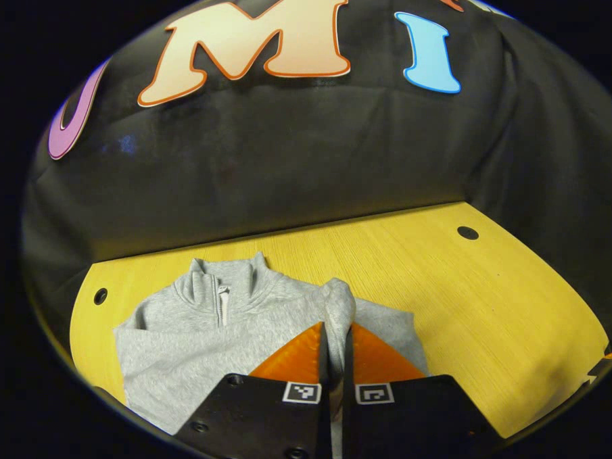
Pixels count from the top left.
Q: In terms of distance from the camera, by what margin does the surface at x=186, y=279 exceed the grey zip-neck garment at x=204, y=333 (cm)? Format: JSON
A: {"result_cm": 7.5}
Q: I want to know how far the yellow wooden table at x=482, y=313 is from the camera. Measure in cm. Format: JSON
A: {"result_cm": 21.1}
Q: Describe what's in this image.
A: A gripper with orange fingers pinches part of a grey zip-neck garment lying on a yellow wood-grain table, with a black fabric backdrop carrying large colourful letters behind it.
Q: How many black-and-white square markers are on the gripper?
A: There are two square markers on the gripper.
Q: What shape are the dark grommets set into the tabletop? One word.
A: Round
